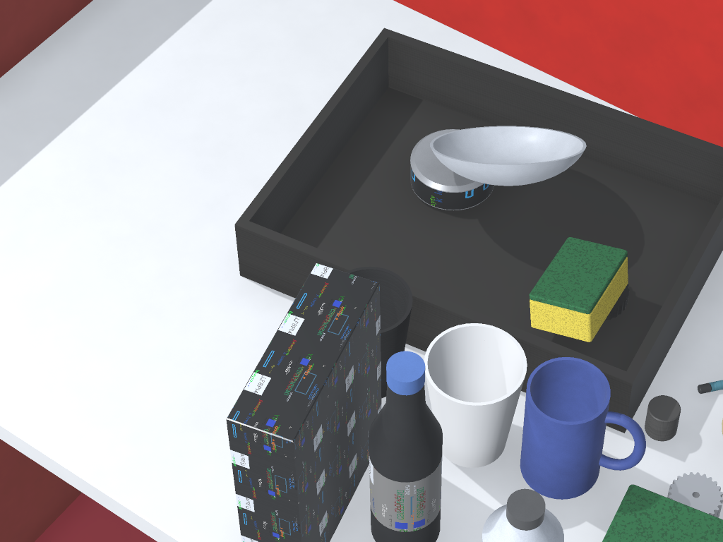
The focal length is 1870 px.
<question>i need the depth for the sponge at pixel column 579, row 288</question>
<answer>Approx. 1.69m.</answer>
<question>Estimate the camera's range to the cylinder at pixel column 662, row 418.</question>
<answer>Approx. 1.65m.</answer>
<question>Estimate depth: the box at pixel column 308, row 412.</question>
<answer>Approx. 1.43m.</answer>
